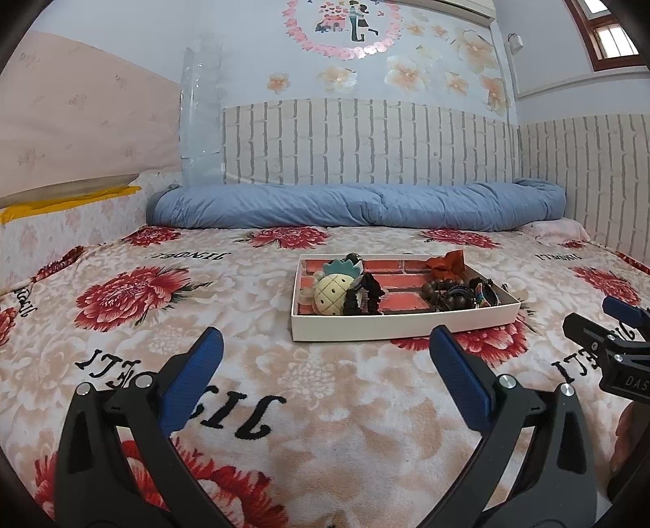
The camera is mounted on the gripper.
Where in the image do you see a flowered blanket, and how far from the camera (in metres)?
(162, 325), 0.288 metres
Point to the rolled blue quilt, then give the depth in metres.
(357, 207), 0.898 metres
Locate a black scrunchie and estimate the distance from the camera (metres).
(365, 294), 0.325 metres
Is a shallow white tray in the frame? True or false?
True.
